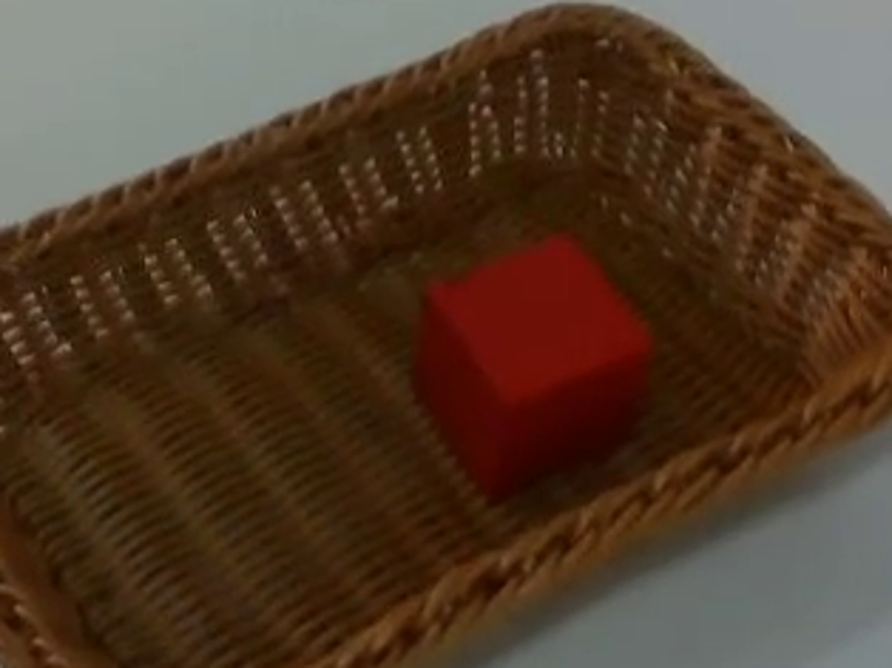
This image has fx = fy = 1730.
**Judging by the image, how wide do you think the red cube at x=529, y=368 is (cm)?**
It measures about 7.2 cm.

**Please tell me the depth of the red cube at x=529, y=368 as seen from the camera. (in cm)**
The depth is 49.0 cm.

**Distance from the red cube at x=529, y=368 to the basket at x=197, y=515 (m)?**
Somewhere around 0.111 m.

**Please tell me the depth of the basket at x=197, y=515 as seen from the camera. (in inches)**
About 20.7 in from the camera.

